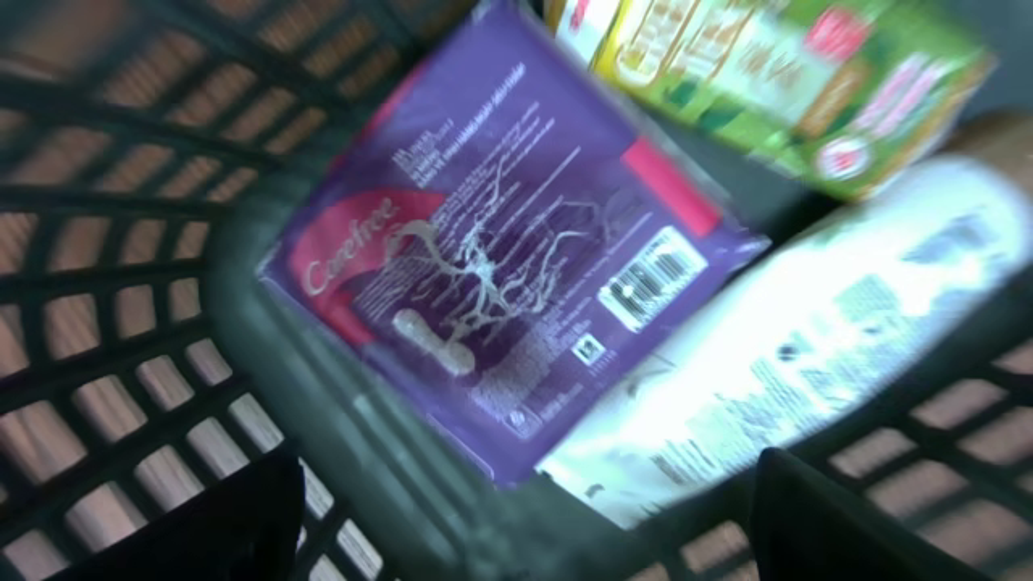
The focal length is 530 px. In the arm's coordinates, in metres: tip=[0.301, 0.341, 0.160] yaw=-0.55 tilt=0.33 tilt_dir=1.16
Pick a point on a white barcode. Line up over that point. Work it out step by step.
White barcode: at (665, 267)
Going straight down, the gripper lands at: (527, 354)
Gap right in the image ~ 0.046 m
Gap up in the image ~ 0.032 m
Image right, in the arm's axes = (cos(yaw), sin(yaw)) = (cos(-0.55), sin(-0.55)) = (0.853, -0.523)
Image up, in the arm's axes = (-sin(yaw), cos(yaw)) = (0.523, 0.853)
Move = gap right * image right + gap up * image up = 0.046 * (0.853, -0.523) + 0.032 * (0.523, 0.853) = (0.056, 0.003) m
Target = tip + move = (0.301, 0.341) + (0.056, 0.003) = (0.357, 0.344) m
Length of the move = sqrt(0.056**2 + 0.003**2) = 0.056 m
Already lined up (within 0.02 m)? 0.056 >= 0.02, so no
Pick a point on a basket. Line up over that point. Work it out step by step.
Basket: at (188, 104)
Going straight down, the gripper lands at: (527, 354)
Gap right in the image ~ -0.102 m
Gap up in the image ~ 0.080 m
Image right, in the arm's axes = (cos(yaw), sin(yaw)) = (cos(-0.55), sin(-0.55)) = (0.853, -0.523)
Image up, in the arm's axes = (-sin(yaw), cos(yaw)) = (0.523, 0.853)
Move = gap right * image right + gap up * image up = -0.102 * (0.853, -0.523) + 0.080 * (0.523, 0.853) = (-0.045, 0.122) m
Target = tip + move = (0.301, 0.341) + (-0.045, 0.122) = (0.256, 0.463) m
Length of the move = sqrt((-0.045)**2 + 0.122**2) = 0.130 m
Already lined up (within 0.02 m)? 0.130 >= 0.02, so no
